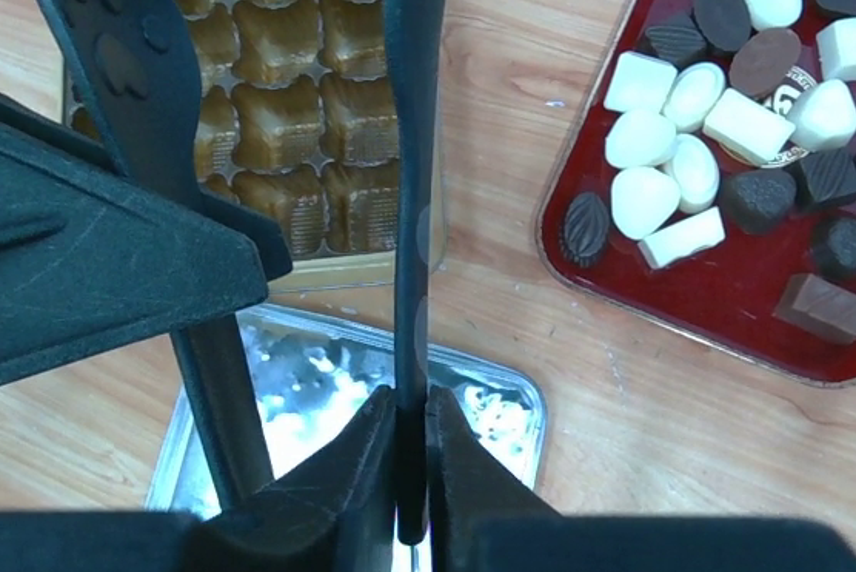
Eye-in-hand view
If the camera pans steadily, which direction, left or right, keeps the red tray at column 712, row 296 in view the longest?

right

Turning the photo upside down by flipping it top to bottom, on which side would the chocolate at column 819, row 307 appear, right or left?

right

